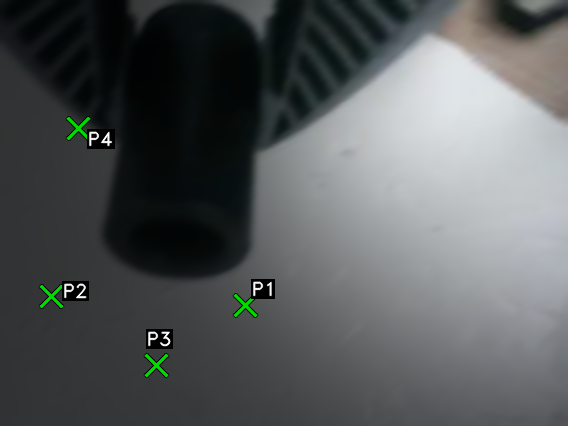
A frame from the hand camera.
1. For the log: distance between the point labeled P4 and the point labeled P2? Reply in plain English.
Roughly 10.8 centimetres in a straight line.
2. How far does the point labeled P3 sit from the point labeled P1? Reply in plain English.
Looks like 7.1 centimetres.
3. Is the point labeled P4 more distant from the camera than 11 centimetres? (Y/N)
Y
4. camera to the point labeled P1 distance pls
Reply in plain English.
Roughly 26.3 centimetres.
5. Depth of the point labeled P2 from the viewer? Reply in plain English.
25.6 centimetres, roughly.
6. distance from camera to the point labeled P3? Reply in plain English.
It's 26.5 centimetres away.
